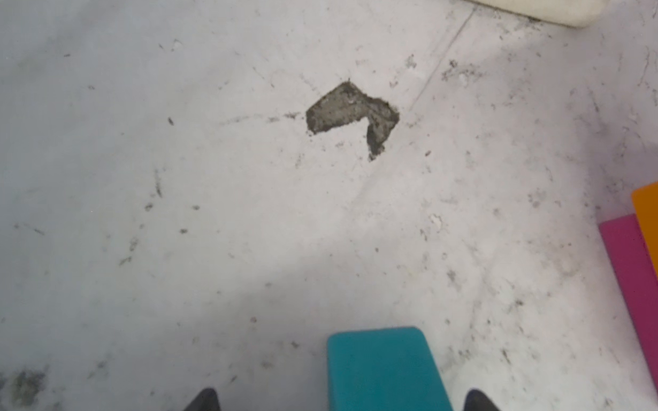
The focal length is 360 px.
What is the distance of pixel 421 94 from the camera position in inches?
5.17

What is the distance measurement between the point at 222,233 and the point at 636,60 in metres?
0.18

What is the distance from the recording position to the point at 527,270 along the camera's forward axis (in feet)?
0.39

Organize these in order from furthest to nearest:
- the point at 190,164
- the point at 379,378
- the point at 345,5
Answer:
the point at 345,5 → the point at 190,164 → the point at 379,378

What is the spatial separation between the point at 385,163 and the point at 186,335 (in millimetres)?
79

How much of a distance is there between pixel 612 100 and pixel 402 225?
0.338 feet

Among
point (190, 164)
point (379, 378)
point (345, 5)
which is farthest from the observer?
point (345, 5)

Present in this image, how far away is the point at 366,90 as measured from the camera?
5.08 inches

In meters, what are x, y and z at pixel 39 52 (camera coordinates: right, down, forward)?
(-0.091, -0.045, 0.120)

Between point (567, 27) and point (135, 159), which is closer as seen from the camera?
point (135, 159)

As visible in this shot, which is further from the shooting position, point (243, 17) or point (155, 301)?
point (243, 17)

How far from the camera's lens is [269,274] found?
0.361ft

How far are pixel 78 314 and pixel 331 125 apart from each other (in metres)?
0.09

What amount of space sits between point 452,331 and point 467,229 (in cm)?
3.2

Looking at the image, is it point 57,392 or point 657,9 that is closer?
point 57,392

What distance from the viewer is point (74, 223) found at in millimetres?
108

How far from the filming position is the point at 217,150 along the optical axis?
0.387 feet

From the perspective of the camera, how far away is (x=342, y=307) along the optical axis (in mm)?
110

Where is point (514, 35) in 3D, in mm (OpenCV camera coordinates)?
(75, -64, 143)

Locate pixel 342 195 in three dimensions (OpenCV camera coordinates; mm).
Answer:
(5, -3, 119)

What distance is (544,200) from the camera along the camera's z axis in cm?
12.6

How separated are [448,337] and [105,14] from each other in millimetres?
149

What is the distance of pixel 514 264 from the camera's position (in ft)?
0.39
